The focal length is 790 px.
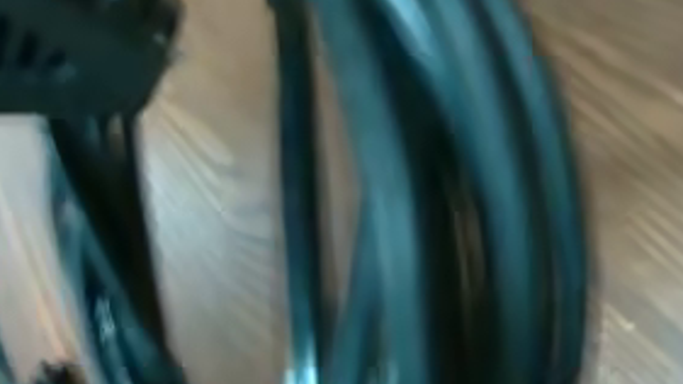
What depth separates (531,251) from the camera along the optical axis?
8.2 centimetres

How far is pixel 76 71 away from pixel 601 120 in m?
0.24

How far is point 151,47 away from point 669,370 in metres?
0.23

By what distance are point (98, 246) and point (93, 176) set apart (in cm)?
1.5

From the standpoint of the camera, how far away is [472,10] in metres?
0.08

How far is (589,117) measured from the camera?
0.32 metres

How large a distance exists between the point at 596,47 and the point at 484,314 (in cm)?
26.6

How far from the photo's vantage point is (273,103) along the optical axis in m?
0.47

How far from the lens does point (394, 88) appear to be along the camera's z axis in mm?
84

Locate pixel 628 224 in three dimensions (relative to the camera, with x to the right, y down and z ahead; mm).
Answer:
(111, 13, 302)

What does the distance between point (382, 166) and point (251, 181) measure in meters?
0.39

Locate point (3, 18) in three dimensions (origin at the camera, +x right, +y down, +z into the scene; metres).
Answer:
(-0.054, -0.028, 0.127)

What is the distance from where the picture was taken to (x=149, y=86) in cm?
14.0

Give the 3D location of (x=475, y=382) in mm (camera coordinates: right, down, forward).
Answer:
(15, 21, 87)

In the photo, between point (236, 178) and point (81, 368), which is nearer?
point (236, 178)

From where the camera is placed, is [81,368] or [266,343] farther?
[81,368]

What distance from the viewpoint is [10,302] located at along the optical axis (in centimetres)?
64.4

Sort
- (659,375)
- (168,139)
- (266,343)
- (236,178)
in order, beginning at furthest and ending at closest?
(168,139) > (236,178) > (266,343) > (659,375)

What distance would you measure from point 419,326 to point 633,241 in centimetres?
23.9

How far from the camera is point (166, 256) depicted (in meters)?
0.51

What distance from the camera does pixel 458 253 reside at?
0.09 meters

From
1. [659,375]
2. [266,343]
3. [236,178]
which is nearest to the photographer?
[659,375]
